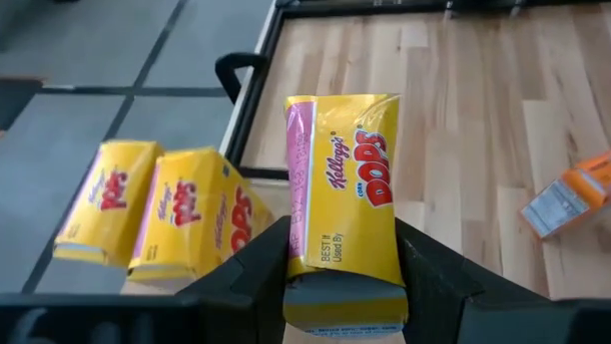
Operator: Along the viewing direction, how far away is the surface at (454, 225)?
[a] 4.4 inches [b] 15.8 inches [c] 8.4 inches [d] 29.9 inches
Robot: b
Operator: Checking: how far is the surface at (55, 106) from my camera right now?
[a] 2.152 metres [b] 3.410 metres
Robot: a
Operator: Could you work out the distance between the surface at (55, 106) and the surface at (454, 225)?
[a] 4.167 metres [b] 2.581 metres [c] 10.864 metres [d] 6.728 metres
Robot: b
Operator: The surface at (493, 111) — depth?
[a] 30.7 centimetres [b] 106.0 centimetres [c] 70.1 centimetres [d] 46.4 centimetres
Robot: d
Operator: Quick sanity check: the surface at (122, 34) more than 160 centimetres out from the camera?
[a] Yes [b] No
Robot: a
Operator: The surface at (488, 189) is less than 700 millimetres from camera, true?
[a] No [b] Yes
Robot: b
